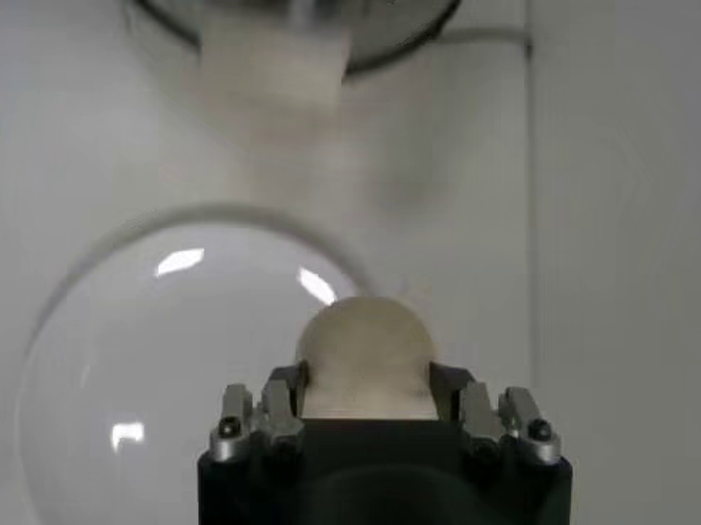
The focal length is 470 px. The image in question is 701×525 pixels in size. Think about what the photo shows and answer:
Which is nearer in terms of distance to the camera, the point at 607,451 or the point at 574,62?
the point at 607,451

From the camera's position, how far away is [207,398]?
0.412 metres

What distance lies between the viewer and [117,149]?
1.385 feet

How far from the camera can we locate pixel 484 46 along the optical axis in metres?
0.528

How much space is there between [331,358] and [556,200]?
0.380 m

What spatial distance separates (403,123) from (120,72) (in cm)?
27.4

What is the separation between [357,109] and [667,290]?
321 millimetres

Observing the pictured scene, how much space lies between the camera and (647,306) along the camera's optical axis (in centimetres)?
39.5

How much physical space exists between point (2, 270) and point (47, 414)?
12.6cm

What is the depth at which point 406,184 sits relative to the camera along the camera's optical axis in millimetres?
485

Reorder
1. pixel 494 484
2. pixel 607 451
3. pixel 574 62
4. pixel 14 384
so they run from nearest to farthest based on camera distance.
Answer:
1. pixel 494 484
2. pixel 14 384
3. pixel 607 451
4. pixel 574 62

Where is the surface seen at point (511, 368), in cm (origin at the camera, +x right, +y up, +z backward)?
(16.8, -11.1, -49.2)

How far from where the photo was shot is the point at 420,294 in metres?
0.475

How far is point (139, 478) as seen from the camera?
1.283 feet

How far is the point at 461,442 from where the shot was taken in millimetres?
155

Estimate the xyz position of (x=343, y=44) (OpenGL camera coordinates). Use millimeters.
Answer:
(-4, 130, -285)

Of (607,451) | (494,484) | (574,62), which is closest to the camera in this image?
(494,484)

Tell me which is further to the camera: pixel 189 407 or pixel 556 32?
pixel 556 32

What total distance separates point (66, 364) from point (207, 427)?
127mm

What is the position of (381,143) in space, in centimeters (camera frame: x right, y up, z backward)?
(3.2, 12.1, -48.5)

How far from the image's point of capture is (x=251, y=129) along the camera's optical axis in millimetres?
453

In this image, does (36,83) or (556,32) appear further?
(556,32)

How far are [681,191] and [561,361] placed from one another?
0.207 m
